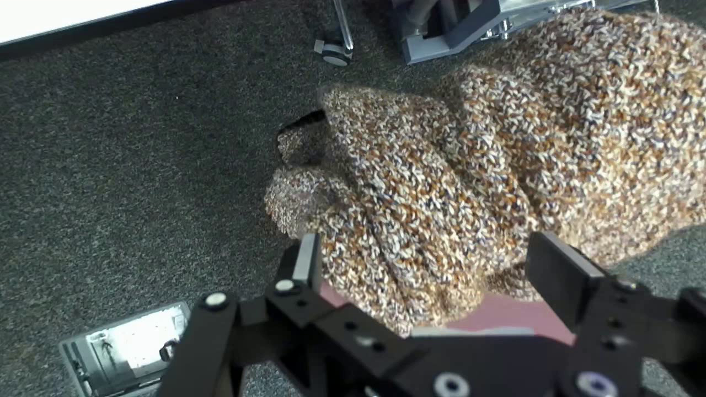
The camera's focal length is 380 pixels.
**Question:** Does pixel 270,132 appear closer to the camera than the fleece located at 442,193 in this picture? Write 1 for yes and 0 for no.
**Answer:** 0

**Question:** Quick one: pixel 609,84 or pixel 423,56, which is farther out from the camera? Answer in a sentence.
**Answer:** Seen from the camera, of pixel 423,56 and pixel 609,84 the further one is pixel 423,56.

**Question:** What distance separates pixel 149,240 from the camera? Tell me briefly.
**Answer:** Looking through the camera, pixel 149,240 is about 96.6 cm away.

**Question:** Estimate the true distance between pixel 609,84 and pixel 224,112. Answer in a sentence.
**Answer:** Pixel 224,112 lies at a distance from pixel 609,84 of about 88.4 cm.

**Question:** Would you say pixel 224,112 is behind pixel 634,252, depth-wise, from the camera's view? Write 1 for yes and 0 for no.
**Answer:** 1

**Question:** How far from the camera would you say pixel 584,88 is? Tell me briefly.
**Answer:** The image puts pixel 584,88 at a depth of 19.8 cm.

**Question:** distance the fleece located at 442,193 and pixel 423,56
Answer in a sentence.
**Answer:** Taking depth into account, the fleece located at 442,193 and pixel 423,56 are 77.9 cm apart.

